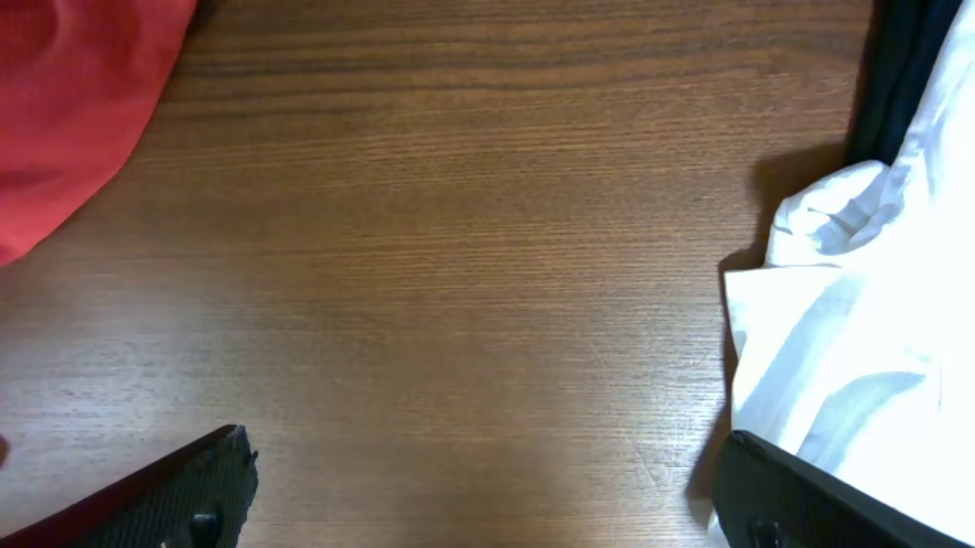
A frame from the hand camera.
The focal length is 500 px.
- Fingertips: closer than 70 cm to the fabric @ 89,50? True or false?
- True.
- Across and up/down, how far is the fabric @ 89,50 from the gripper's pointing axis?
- 18.5 cm to the left, 7.0 cm up.
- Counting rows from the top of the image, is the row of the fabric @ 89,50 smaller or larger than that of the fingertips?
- Smaller.
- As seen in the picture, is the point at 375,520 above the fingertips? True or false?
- False.
